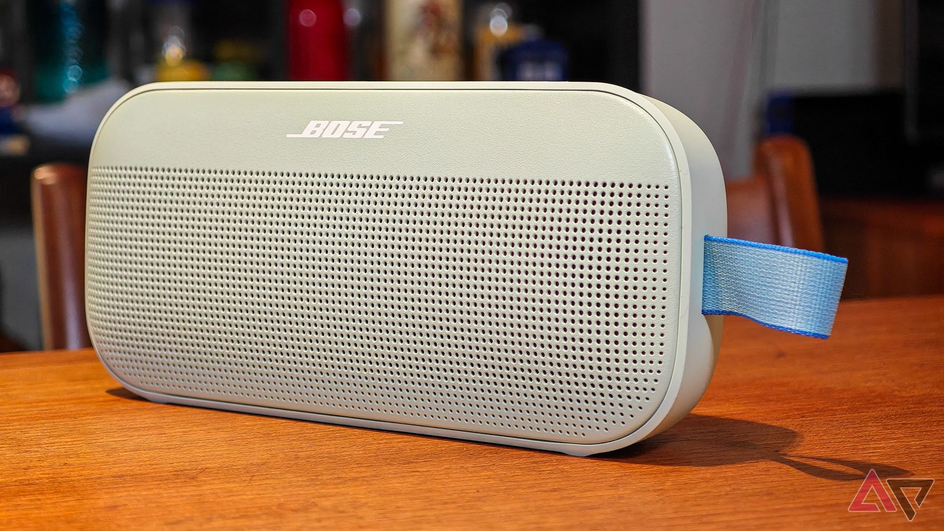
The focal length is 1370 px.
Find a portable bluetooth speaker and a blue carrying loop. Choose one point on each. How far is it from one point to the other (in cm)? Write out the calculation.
Portable bluetooth speaker: at (425, 258), depth ≈ 35.9 cm
Blue carrying loop: at (773, 285), depth ≈ 34.0 cm
Difference in the image plane ≈ 8.7 cm
Depth difference = 35.9 - 34.0 = 1.9 cm
Straight-line distance = √(difference in the image plane² + depth difference²) = √(8.7² + 1.9²) = 8.9 cm
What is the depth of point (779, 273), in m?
0.339
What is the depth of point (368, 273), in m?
0.366
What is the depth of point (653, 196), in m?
0.339
